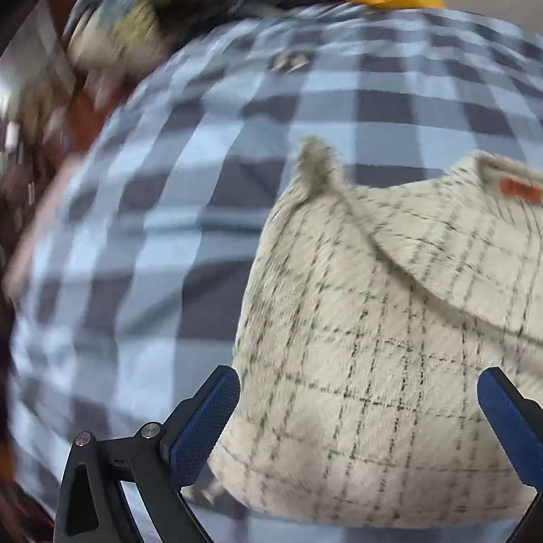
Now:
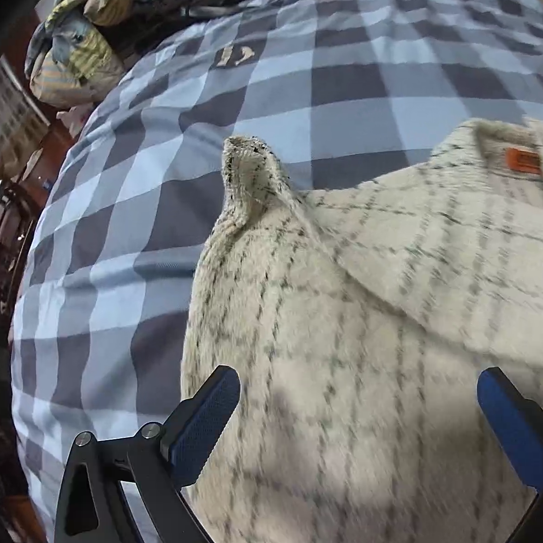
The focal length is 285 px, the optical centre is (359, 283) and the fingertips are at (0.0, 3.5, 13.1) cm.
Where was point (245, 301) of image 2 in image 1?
[304, 251]
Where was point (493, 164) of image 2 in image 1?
[489, 187]
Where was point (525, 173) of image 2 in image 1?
[513, 197]
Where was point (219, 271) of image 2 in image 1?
[284, 228]
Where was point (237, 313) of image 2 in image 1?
[298, 258]
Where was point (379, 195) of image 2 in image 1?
[405, 200]
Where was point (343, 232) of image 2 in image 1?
[376, 220]
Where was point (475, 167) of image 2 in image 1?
[475, 187]
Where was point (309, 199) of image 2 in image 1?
[355, 192]
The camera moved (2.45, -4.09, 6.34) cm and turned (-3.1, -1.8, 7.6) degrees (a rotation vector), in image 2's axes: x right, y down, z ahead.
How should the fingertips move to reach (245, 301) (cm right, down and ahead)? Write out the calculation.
In image 1: (304, 251)
Lens distortion: too large to triangulate
Depth ≈ 14.8 cm
Right of the camera ≈ -6.3 cm
Down from the camera ≈ 1.0 cm
From the fingertips = (right, down, depth) − fingertips = (-6.3, 1.0, 14.8) − (0.0, 3.5, 13.1) = (-6.3, -2.5, 1.7) cm
Would the fingertips close on that exact spot? no
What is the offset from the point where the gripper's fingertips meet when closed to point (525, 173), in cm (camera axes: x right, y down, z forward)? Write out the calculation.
In image 1: (513, 197)
Lens distortion: too large to triangulate
Depth ≈ 19.9 cm
Right of the camera ≈ 14.0 cm
Down from the camera ≈ -9.3 cm
From the fingertips = (right, down, depth) − fingertips = (14.0, -9.3, 19.9) − (0.0, 3.5, 13.1) = (14.0, -12.8, 6.8) cm
Would the fingertips close on that exact spot? no
